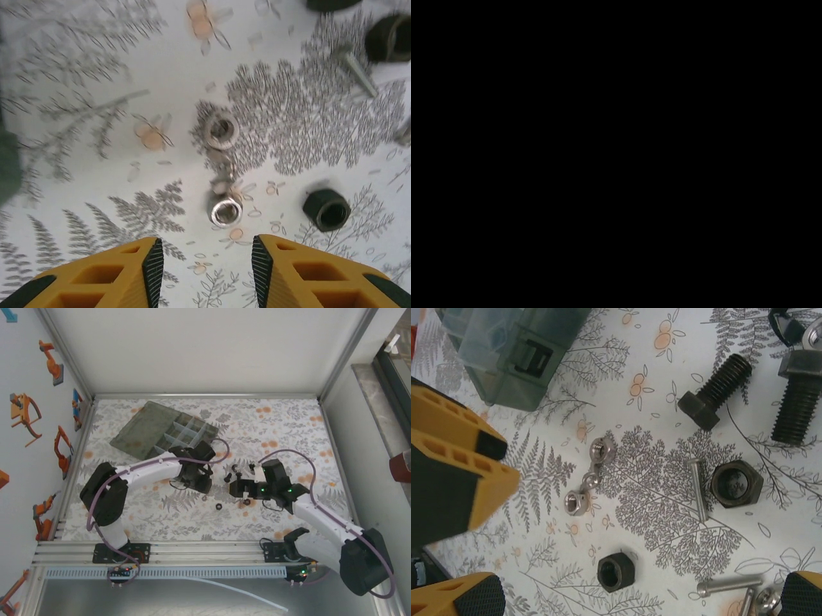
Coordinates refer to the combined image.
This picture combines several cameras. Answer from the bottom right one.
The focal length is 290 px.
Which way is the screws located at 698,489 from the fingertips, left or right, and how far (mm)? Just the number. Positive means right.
+32
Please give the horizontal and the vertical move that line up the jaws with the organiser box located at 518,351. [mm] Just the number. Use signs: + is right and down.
[-99, -65]
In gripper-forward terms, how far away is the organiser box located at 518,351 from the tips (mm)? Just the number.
179
